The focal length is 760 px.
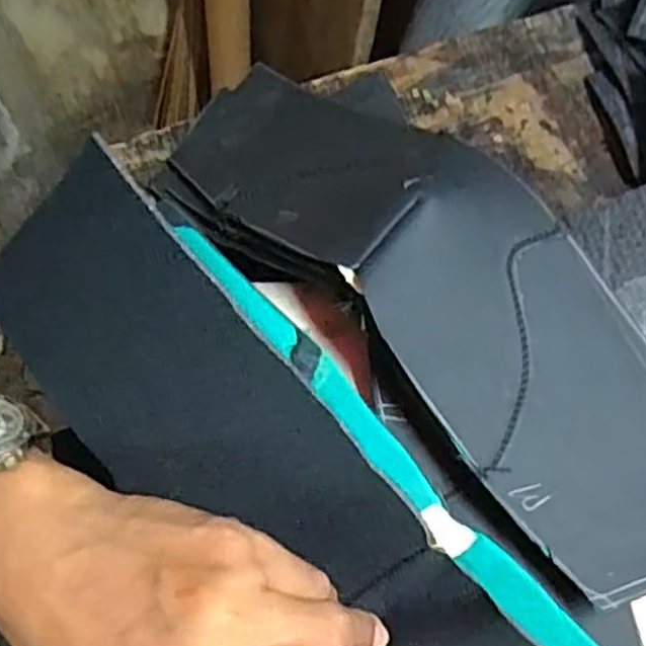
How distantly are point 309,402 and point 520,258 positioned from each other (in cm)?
11.2

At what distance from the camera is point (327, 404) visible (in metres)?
0.249

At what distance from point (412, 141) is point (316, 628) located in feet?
0.712

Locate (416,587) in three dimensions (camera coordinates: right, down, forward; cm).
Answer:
(3.4, 9.8, 27.0)

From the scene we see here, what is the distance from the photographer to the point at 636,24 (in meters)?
0.416

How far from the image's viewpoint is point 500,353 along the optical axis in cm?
29.3

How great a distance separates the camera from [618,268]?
1.167 feet

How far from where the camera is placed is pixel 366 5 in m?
0.652

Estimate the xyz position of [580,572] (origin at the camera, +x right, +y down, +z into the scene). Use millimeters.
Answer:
(93, 91, 266)

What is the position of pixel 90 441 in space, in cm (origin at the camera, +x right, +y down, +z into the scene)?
(-7.9, 4.2, 25.5)

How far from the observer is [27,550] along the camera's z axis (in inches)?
8.87

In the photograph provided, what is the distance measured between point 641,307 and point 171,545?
0.789 feet

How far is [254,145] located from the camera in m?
0.387

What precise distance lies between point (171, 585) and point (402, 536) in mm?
91

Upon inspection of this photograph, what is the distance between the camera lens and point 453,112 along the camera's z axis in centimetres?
43.1

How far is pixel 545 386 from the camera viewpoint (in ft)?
0.960
